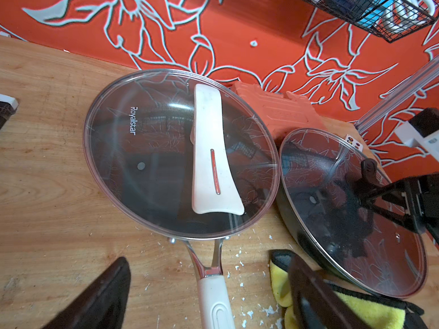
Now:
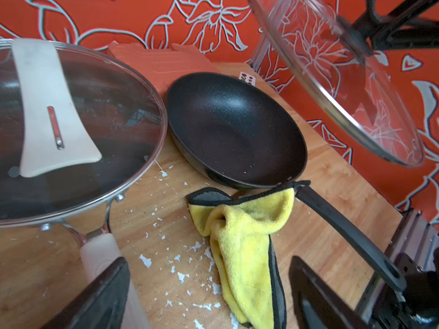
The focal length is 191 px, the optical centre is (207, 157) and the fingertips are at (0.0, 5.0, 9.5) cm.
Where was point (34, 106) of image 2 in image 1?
[202, 146]
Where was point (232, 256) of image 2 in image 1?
out of view
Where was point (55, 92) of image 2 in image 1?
[216, 136]
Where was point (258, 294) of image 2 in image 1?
out of view
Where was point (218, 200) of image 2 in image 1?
[301, 272]
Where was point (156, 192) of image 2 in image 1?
[243, 234]
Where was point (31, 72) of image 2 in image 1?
[204, 115]
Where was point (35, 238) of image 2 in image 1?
[150, 234]
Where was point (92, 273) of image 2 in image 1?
[209, 311]
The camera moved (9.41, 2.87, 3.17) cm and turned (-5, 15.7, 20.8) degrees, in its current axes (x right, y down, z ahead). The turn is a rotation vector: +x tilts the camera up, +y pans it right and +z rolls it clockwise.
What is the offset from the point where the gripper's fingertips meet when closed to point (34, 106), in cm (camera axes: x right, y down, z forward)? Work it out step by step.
In image 1: (202, 146)
Lens distortion: small
With the camera's turn undone = (202, 146) rotated by (5, -15.7, -20.8) degrees = (142, 141)
Parallax in x = 142 - 34 = 108 px
Pixels from centre = 142 - 207 = -65 px
Depth = (focal length × move right - pixels from centre × move ahead) / parallax = (191 × 9.41 - (-65) × 3.17) / 108 = (1797.31 - (-206.05)) / 108 = 2003.36 / 108 = 18.5 cm
Right of the camera ≈ -16.8 cm
Down from the camera ≈ -4.7 cm
From the fingertips = (right, down, depth) - fingertips = (-16.8, -4.7, 18.5) - (0.0, 5.0, 9.5) = (-16.8, -9.7, 9.0) cm
Is that point where the fingertips would close? no
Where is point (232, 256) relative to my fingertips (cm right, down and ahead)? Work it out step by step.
In image 1: out of view, so can't triangulate
Estimated depth ≈ 22.9 cm
Right of the camera ≈ 3.0 cm
Down from the camera ≈ 11.1 cm
From the fingertips = (right, down, depth) - fingertips = (3.0, 11.1, 22.9) - (0.0, 5.0, 9.5) = (3.0, 6.1, 13.4) cm
Is that point where the fingertips would close? no
